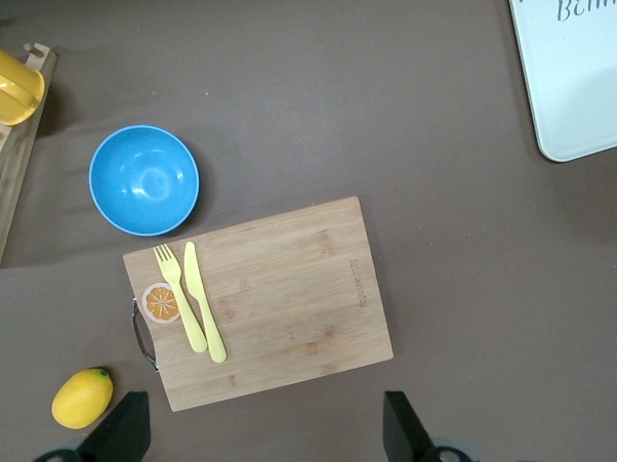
How far is the cutting board seen at 290,281 from me, looking through this camera? -> 0.545 metres
does the gripper need to shift right to line up with the orange seen at 160,304 -> No
what's the side-to-side gap from the fingers to the cutting board seen at 290,281 -> Right 0.007 metres
